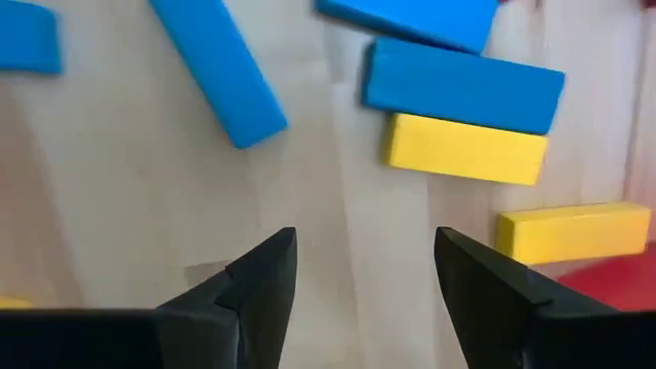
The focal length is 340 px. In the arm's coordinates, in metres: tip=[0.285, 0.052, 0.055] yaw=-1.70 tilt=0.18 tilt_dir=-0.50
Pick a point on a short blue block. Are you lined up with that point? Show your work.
Short blue block: pixel (447, 24)
Where the gripper would land: (346, 198)
Gap right in the picture: about 0.040 m
Gap up in the picture: about 0.079 m
Picture right, in the arm's axes = (cos(yaw), sin(yaw)) = (cos(-1.70), sin(-1.70)) = (-0.129, -0.992)
Picture up, in the arm's axes = (-sin(yaw), cos(yaw)) = (0.992, -0.129)
Move = gap right * picture right + gap up * picture up = 0.040 * (-0.129, -0.992) + 0.079 * (0.992, -0.129) = (0.073, -0.050) m
New position = tip + move = (0.285, 0.052) + (0.073, -0.050) = (0.358, 0.002) m
Distance to move = sqrt(0.073^2 + (-0.050)^2) = 0.088 m
Lined up (within 0.02 m)? 0.088 >= 0.02, so no
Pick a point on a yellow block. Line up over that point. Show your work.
Yellow block: pixel (436, 145)
Where the gripper would land: (346, 198)
Gap right in the picture: about 0.039 m
Gap up in the picture: about 0.028 m
Picture right, in the arm's axes = (cos(yaw), sin(yaw)) = (cos(-1.70), sin(-1.70)) = (-0.129, -0.992)
Picture up, in the arm's axes = (-sin(yaw), cos(yaw)) = (0.992, -0.129)
Move = gap right * picture right + gap up * picture up = 0.039 * (-0.129, -0.992) + 0.028 * (0.992, -0.129) = (0.023, -0.042) m
New position = tip + move = (0.285, 0.052) + (0.023, -0.042) = (0.308, 0.010) m
Distance to move = sqrt(0.023^2 + (-0.042)^2) = 0.048 m
Lined up before the move (within 0.02 m)? 0.048 >= 0.02, so no
